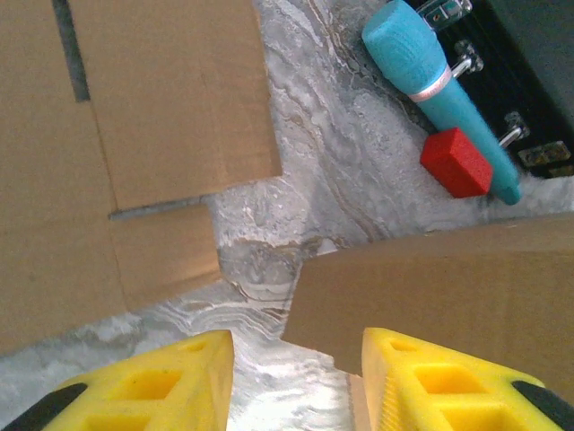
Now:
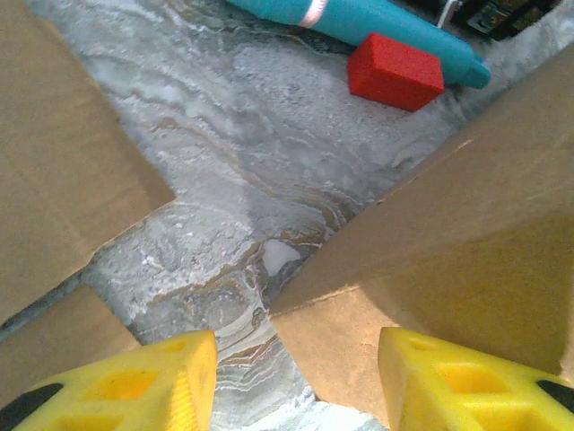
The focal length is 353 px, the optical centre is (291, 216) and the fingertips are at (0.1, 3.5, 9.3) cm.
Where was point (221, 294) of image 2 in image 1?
[281, 260]
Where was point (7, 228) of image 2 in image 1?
[186, 140]
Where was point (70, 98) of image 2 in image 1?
[251, 71]
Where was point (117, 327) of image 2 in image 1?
[211, 246]
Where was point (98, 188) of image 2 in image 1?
[246, 142]
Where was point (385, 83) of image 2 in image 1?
[449, 167]
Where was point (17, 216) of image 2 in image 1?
[195, 135]
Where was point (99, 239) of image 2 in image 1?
[235, 177]
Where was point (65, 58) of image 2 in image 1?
[257, 42]
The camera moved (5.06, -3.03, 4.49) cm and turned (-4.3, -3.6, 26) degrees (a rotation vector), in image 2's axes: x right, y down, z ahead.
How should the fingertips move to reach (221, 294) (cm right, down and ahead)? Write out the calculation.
Match in image 1: (281, 260)
Lens distortion: small
Corrected for the turn = (281, 260) rotated by (4.3, 3.6, -26) degrees = (317, 229)
Shift in x = 317 - 221 = 96 px
Pixels from centre = 317 - 291 = 26 px
Depth = (focal length * move right - pixels from centre * move ahead) / shift = (353 * 5.06 - 26 * 4.49) / 96 = (1786.18 - 116.74) / 96 = 1669.44 / 96 = 17.4 cm
Right of the camera = (x - centre x) * depth / focal length = (221 - 291) * 17.4 / 353 = -3.5 cm
Down from the camera = (y - centre y) * depth / focal length = (294 - 216) * 17.4 / 353 = 3.8 cm
From the fingertips = (right, down, depth) - fingertips = (-3.5, 3.8, 17.4) - (0.1, 3.5, 9.3) = (-3.6, 0.3, 8.1) cm
Between the fingers? no
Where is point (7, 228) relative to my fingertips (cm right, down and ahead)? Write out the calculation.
Match in image 1: (186, 140)
Lens distortion: small
Corrected for the turn = (186, 140) rotated by (4.3, 3.6, -26) degrees = (180, 163)
Shift in x = 180 - 7 = 173 px
Pixels from centre = 180 - 291 = -111 px
Depth = (focal length * move right - pixels from centre * move ahead) / shift = (353 * 5.06 - (-111) * 4.49) / 173 = (1786.18 - (-498.39)) / 173 = 2284.57 / 173 = 13.2 cm
Right of the camera: about -10.8 cm
Down from the camera: about 0.5 cm
From the fingertips = (right, down, depth) - fingertips = (-10.8, 0.5, 13.2) - (0.1, 3.5, 9.3) = (-10.9, -3.0, 3.9) cm
Between the fingers? no
